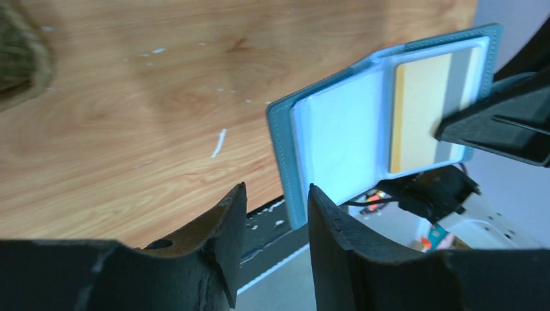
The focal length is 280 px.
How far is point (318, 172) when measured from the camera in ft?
0.571

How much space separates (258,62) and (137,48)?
0.375 ft

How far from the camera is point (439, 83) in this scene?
0.580ft

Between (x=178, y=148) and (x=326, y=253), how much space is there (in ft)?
0.730

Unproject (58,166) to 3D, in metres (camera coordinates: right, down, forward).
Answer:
(-0.174, 0.006, 0.218)

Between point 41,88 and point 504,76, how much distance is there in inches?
12.79

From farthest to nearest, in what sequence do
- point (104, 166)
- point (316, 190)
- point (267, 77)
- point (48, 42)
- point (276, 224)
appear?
point (276, 224) → point (267, 77) → point (104, 166) → point (48, 42) → point (316, 190)

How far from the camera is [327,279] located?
8.3 centimetres

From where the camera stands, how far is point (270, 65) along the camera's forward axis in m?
0.298

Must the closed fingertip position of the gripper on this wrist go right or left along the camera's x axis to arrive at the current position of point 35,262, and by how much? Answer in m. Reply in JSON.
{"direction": "left", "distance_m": 0.027}

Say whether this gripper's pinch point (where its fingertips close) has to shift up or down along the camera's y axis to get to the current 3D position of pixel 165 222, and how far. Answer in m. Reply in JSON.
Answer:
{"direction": "down", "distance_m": 0.051}

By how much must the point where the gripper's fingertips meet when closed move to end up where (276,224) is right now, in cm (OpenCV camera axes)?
(-0.4, 7.9, 26.1)

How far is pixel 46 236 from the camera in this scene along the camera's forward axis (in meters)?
0.232

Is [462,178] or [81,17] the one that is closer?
[81,17]

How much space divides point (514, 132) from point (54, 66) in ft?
1.076

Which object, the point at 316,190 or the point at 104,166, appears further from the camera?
the point at 104,166

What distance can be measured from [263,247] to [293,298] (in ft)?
0.600

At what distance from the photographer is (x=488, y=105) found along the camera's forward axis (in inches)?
7.25

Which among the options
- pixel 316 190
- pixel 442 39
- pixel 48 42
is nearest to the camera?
pixel 316 190

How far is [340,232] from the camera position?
8.6cm

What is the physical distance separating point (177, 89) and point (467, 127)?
233mm

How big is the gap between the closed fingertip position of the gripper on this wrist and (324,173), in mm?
41

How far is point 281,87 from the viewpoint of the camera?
31.9 cm

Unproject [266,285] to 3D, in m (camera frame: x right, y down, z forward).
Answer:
(-0.022, 0.206, 0.452)

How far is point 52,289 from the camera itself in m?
0.031

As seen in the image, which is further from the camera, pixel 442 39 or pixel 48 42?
pixel 48 42

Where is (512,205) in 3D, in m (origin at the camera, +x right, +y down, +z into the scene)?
(0.536, 0.108, 0.640)
